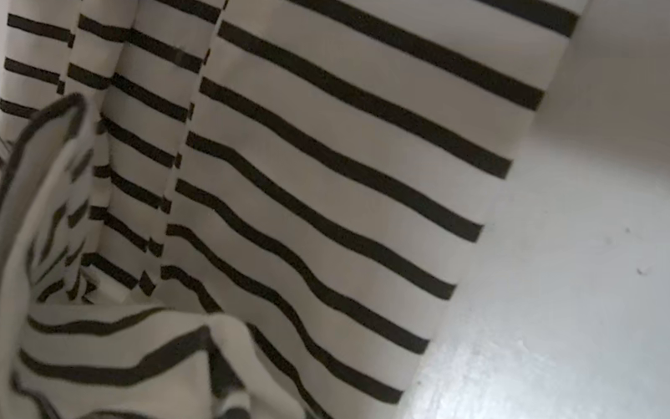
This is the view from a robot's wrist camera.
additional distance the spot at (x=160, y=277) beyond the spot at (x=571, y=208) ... 5.6 centimeters.
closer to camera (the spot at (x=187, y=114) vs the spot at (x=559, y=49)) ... The spot at (x=559, y=49).
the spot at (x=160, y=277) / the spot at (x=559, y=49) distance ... 15.3 centimeters.
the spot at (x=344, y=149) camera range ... 17.5 centimeters.
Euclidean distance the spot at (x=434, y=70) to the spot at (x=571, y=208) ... 4.9 centimeters.
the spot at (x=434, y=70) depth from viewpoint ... 16.3 centimeters.
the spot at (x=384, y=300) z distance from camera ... 17.9 centimeters.
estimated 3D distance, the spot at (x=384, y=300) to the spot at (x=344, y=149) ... 4.5 centimeters.
